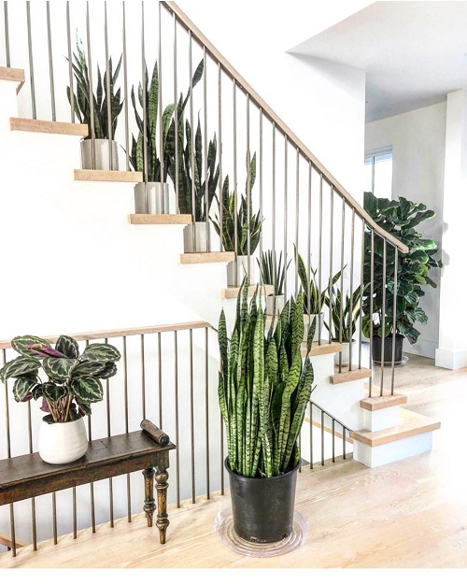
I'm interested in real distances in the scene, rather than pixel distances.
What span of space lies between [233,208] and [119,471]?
1.57 metres

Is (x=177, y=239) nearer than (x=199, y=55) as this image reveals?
Yes

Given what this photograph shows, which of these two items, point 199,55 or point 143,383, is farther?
point 199,55

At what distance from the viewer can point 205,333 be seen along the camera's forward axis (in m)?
2.71

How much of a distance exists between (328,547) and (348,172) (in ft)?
11.1

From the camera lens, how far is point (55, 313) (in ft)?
10.5

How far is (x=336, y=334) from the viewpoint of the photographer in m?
3.49

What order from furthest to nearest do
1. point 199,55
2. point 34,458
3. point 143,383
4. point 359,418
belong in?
point 199,55, point 359,418, point 143,383, point 34,458

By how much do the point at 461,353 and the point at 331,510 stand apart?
350 centimetres

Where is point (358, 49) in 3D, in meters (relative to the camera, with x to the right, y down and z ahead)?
(1.01, -1.98, 4.17)

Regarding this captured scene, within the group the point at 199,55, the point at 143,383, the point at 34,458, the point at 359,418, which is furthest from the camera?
the point at 199,55

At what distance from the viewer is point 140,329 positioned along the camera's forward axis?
2496mm

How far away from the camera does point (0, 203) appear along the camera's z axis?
2953mm

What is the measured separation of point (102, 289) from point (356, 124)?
9.33 feet

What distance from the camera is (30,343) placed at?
2.04 metres

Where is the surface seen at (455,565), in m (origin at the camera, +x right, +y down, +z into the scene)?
(0.89, 1.10, 2.07)

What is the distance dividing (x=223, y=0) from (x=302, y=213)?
5.96 feet

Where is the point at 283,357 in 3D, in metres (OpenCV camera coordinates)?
(0.22, 0.28, 2.21)

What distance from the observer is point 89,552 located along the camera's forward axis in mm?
2180

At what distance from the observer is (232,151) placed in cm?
420

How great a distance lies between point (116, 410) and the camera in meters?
3.30

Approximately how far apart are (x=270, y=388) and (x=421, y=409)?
2384mm
